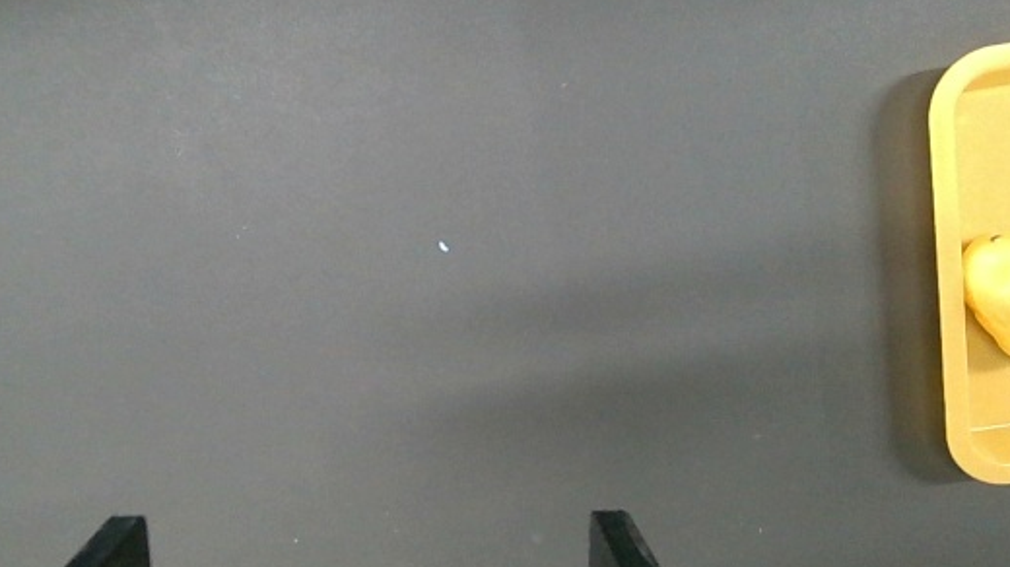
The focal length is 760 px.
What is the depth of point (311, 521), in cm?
49.9
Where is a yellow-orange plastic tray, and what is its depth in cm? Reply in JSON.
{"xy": [981, 115], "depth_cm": 44.9}
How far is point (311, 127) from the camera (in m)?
0.459
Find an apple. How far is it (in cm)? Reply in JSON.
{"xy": [999, 265], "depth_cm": 43.3}
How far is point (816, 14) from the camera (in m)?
0.445
